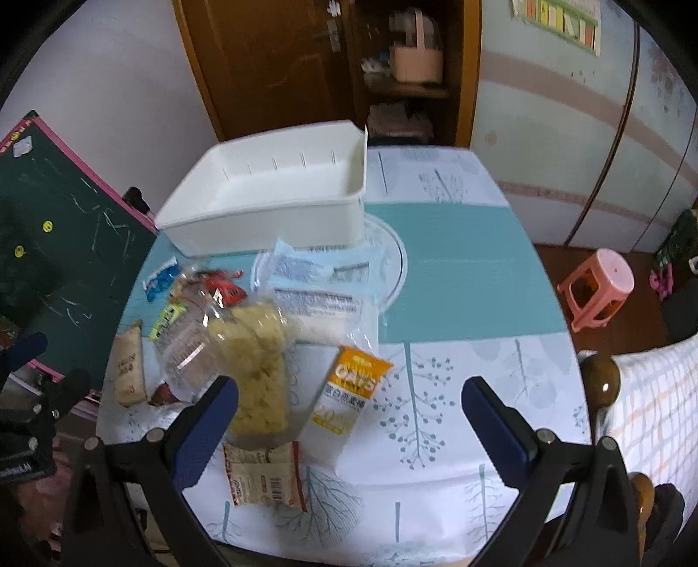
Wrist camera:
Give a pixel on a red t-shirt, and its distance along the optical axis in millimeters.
not in this picture
